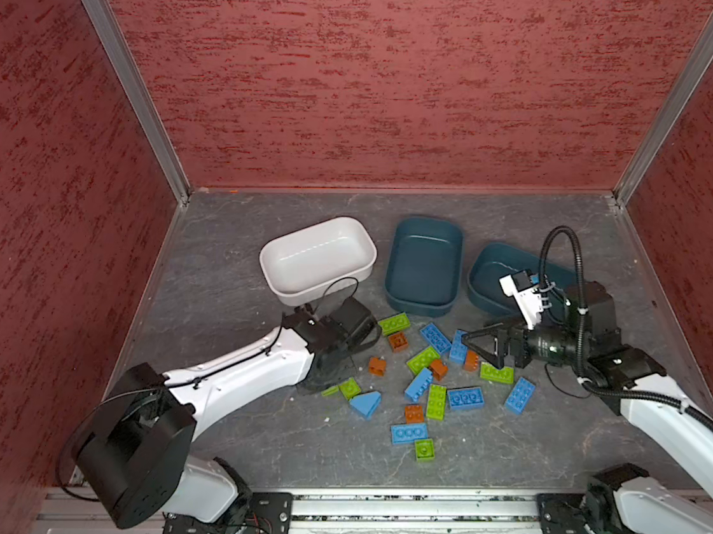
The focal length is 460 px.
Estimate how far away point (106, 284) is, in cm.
93.8
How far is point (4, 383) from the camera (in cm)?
68.3
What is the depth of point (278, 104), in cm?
107.3
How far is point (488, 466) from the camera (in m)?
0.810
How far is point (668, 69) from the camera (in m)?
1.018
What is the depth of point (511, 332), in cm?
70.5
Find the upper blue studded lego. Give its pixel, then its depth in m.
(456, 355), 0.929 m
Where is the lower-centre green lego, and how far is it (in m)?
(436, 400), 0.875 m
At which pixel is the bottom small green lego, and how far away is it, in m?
(425, 448), 0.840 m
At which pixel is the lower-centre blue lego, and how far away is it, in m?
(458, 398), 0.871 m
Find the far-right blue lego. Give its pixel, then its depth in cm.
(521, 395), 87.6 cm
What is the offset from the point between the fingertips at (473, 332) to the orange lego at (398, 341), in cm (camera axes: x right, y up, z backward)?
-12.4, -5.4, -16.4
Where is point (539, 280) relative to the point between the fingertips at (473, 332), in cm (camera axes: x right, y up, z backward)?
8.7, 9.6, 7.6
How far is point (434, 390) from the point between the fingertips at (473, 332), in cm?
17.5
